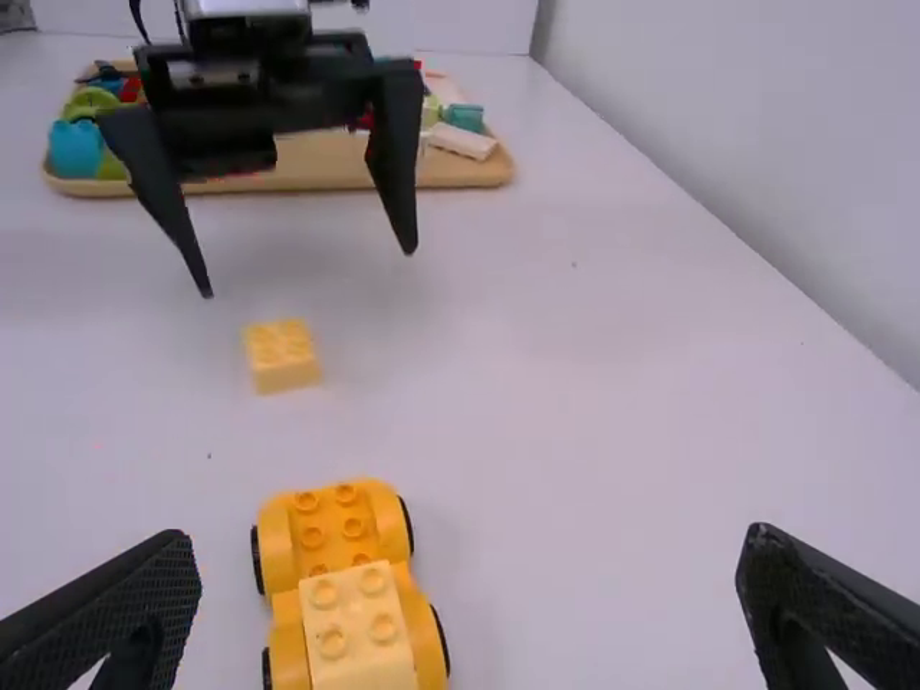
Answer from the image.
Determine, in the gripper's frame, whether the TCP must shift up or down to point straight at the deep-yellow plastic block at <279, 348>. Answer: down
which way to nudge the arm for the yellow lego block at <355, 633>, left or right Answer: left
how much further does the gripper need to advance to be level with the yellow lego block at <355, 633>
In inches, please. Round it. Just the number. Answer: 2
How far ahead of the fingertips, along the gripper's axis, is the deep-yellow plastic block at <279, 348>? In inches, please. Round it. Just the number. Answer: 8
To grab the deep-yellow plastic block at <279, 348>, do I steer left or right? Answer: left
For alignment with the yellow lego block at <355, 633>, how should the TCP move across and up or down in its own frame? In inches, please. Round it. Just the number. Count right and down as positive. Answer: (-1, 3)
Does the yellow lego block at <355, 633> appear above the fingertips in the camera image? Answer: no
